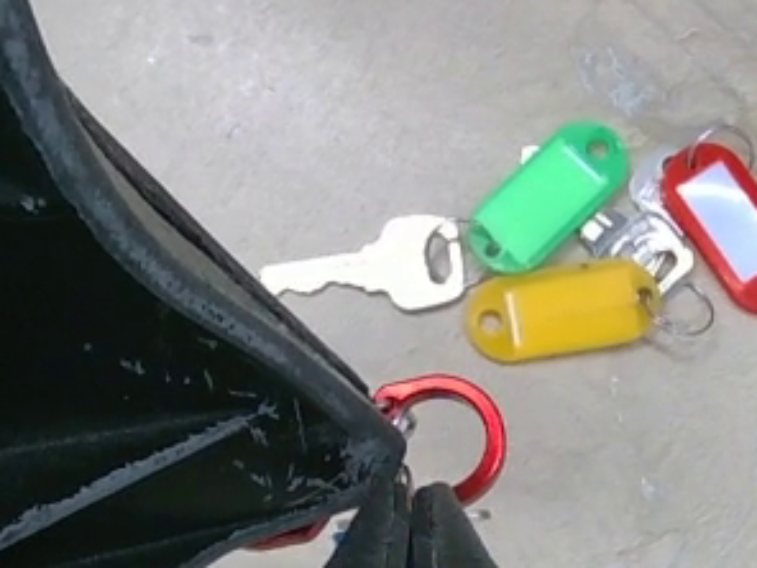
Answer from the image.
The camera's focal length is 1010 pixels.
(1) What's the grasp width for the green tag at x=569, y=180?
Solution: 2.2 centimetres
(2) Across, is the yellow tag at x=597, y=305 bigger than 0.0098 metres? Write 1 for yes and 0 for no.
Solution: 1
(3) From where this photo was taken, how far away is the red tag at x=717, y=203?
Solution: 25.7 centimetres
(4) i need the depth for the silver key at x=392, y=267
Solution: 26.3 centimetres
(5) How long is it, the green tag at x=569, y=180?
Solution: 4.9 centimetres
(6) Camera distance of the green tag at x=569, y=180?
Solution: 26.0 centimetres
